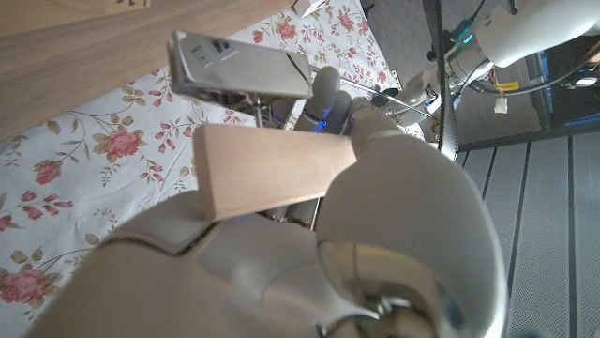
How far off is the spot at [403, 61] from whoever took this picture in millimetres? About 1824 mm
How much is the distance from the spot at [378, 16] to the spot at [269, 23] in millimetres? About 1514 mm
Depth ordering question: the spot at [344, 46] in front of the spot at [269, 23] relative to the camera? No
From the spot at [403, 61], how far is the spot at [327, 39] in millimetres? About 1325 mm
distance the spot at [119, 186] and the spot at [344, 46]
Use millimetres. About 892 mm
